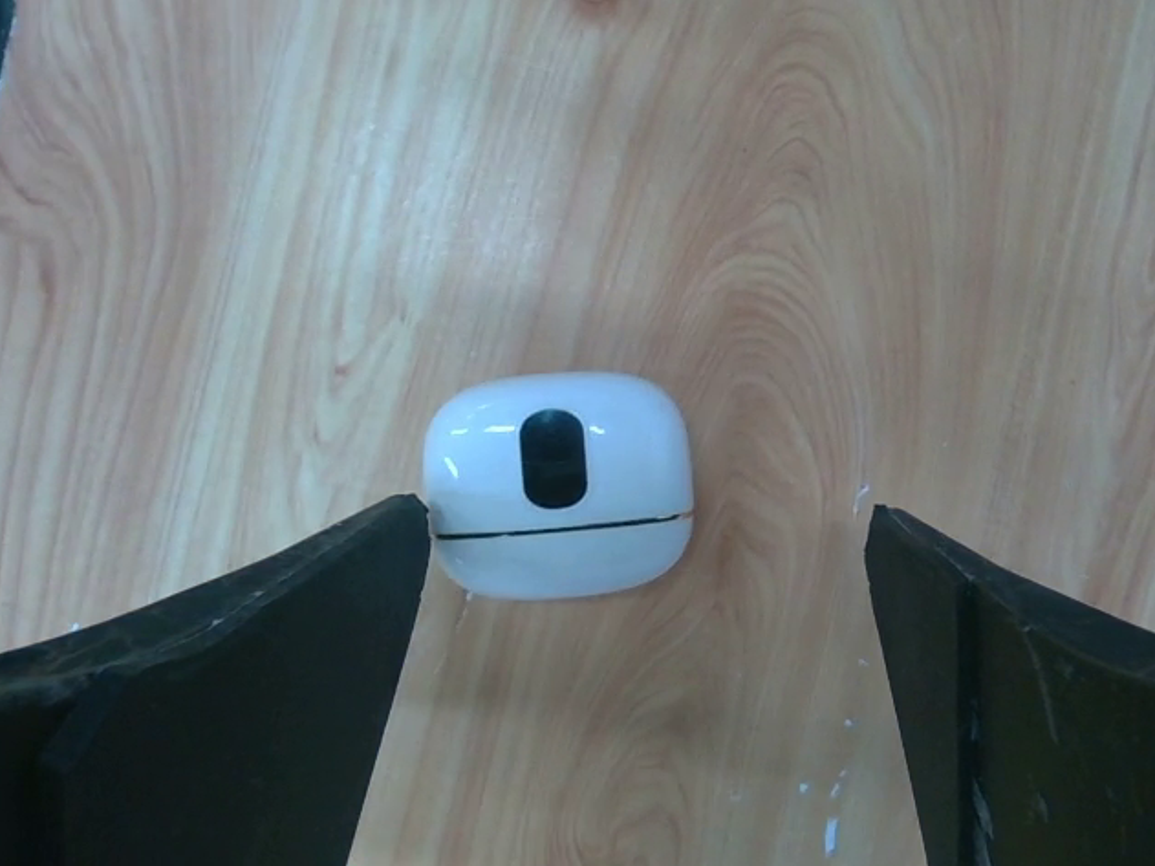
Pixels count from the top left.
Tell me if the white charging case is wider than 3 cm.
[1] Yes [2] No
[1]

